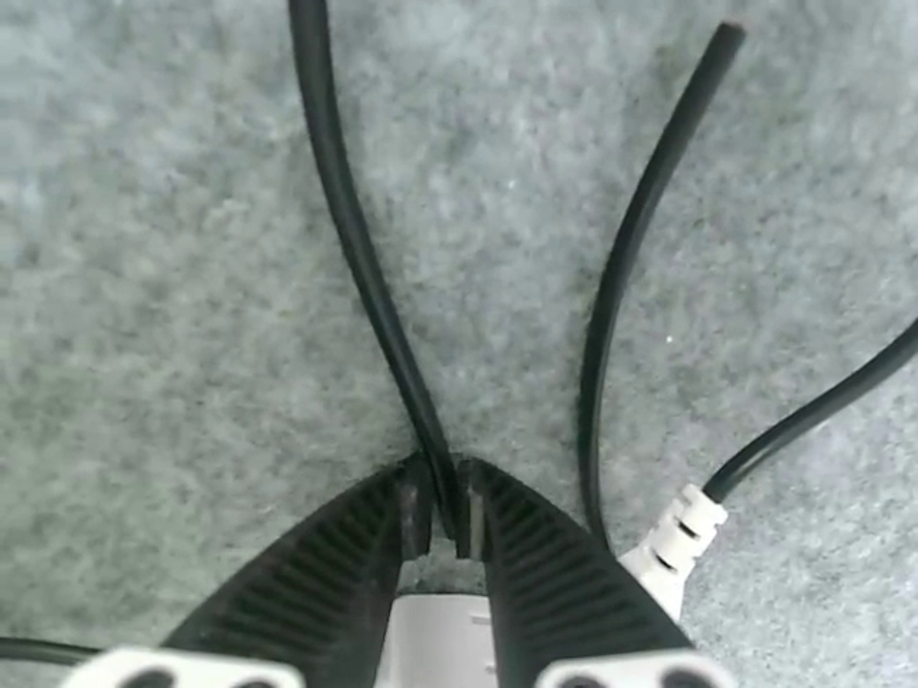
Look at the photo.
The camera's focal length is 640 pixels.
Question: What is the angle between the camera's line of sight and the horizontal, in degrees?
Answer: 62

